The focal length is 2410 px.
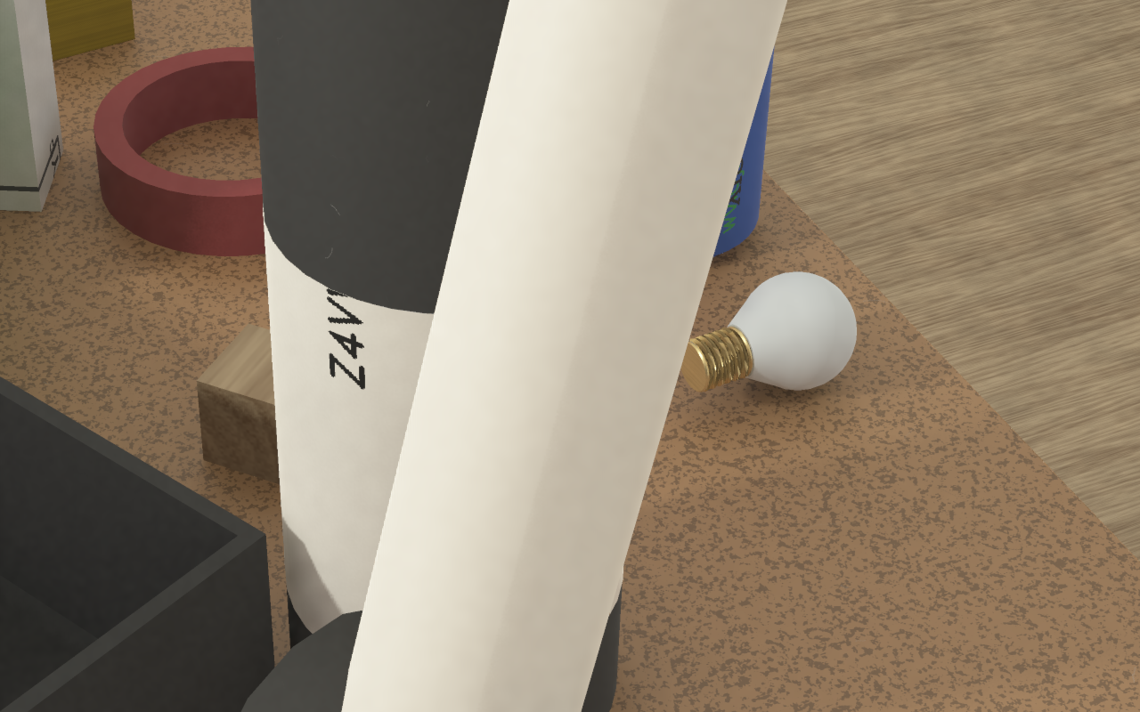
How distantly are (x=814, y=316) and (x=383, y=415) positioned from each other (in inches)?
8.71

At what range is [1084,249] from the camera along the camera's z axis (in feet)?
6.910

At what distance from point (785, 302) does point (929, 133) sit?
1551 millimetres

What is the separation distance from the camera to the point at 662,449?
730mm

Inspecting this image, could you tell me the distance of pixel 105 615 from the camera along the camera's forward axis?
0.647m

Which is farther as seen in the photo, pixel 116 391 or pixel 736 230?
pixel 736 230

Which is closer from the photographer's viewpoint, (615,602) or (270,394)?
(615,602)

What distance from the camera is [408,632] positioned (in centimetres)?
43.8

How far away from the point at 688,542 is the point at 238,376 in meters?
0.140

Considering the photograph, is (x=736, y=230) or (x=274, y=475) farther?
(x=736, y=230)

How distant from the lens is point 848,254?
2.091m

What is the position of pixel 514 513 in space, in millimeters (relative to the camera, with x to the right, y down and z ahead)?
(-10, 28, 422)

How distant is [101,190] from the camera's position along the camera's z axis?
2.700 ft

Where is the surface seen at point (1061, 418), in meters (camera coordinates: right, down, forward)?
(0.392, 0.050, 1.921)

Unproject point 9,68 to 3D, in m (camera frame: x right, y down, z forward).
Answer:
(-0.182, -0.094, 0.783)

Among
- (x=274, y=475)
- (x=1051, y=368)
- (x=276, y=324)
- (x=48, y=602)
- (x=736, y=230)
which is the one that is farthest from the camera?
(x=1051, y=368)

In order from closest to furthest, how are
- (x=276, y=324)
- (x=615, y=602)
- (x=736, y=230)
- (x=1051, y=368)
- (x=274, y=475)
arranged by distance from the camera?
(x=276, y=324) → (x=615, y=602) → (x=274, y=475) → (x=736, y=230) → (x=1051, y=368)

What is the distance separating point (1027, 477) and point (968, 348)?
1.280 metres

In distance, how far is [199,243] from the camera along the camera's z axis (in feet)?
2.623

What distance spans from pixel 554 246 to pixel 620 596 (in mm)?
240

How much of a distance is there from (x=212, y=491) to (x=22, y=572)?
0.067 metres

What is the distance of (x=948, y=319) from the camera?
2021 millimetres

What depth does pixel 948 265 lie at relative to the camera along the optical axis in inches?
81.95
